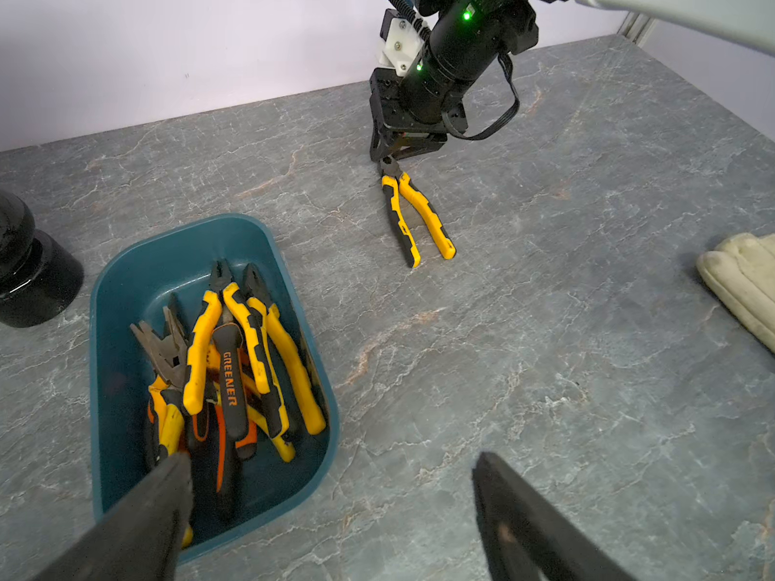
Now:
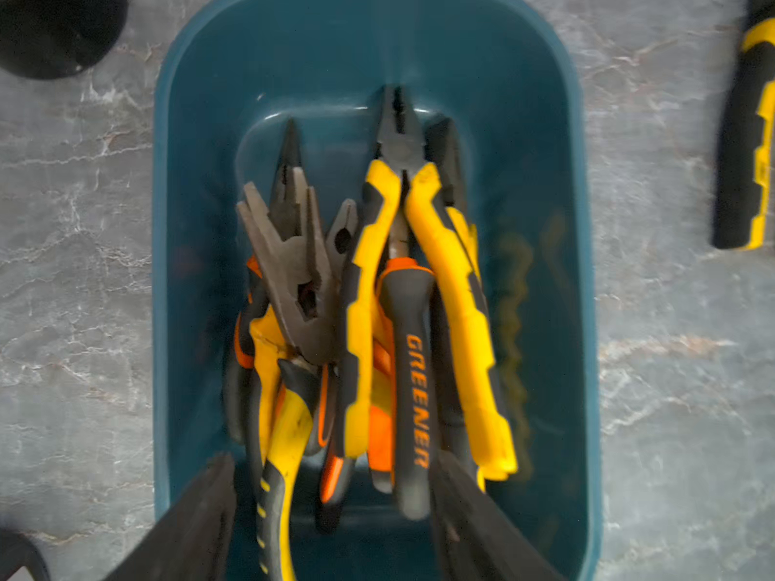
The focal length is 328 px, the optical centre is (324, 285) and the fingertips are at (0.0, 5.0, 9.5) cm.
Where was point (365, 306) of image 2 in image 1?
[198, 346]
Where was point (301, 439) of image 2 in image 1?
[173, 424]
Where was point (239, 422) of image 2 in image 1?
[152, 453]
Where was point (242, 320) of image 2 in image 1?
[150, 396]
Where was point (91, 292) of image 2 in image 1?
[61, 429]
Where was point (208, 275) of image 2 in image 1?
[132, 384]
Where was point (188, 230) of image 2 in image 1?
[118, 366]
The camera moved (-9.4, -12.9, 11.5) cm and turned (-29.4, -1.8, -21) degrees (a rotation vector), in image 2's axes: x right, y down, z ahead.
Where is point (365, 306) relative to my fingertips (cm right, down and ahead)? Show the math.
Match in image 1: (198, 346)
Lens distortion: small
Without the rotation = (198, 346) rotated by (29.4, 1.8, 21) degrees = (219, 125)
Shift in y = 125 - 306 = -181 px
Pixels from centre = 125 - 285 = -160 px
Depth = (focal length · move down - pixels from centre · move ahead) / shift = (328 · (-12.9) - (-160) · 11.5) / (-181) = (-4231.2 - (-1840)) / (-181) = -2391.2 / (-181) = 13.2 cm
Right of the camera = (x - centre x) · depth / focal length = (365 - 324) · 13.2 / 328 = 1.6 cm
Down from the camera = (y - centre y) · depth / focal length = (306 - 285) · 13.2 / 328 = 0.8 cm
From the fingertips = (right, down, depth) - fingertips = (1.6, 0.8, 13.2) - (0.0, 5.0, 9.5) = (1.6, -4.2, 3.7) cm
Between the fingers? no
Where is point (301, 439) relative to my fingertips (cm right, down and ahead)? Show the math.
Match in image 1: (173, 424)
Lens distortion: small
Without the rotation = (173, 424) rotated by (29.4, 1.8, 21) degrees = (183, 193)
Shift in y = 193 - 439 = -246 px
Pixels from centre = 193 - 285 = -92 px
Depth = (focal length · move down - pixels from centre · move ahead) / shift = (328 · (-12.9) - (-92) · 11.5) / (-246) = (-4231.2 - (-1058)) / (-246) = -3173.2 / (-246) = 12.9 cm
Right of the camera ≈ -0.9 cm
Down from the camera ≈ 5.7 cm
From the fingertips = (right, down, depth) - fingertips = (-0.9, 5.7, 12.9) - (0.0, 5.0, 9.5) = (-0.9, 0.7, 3.4) cm
Between the fingers? no
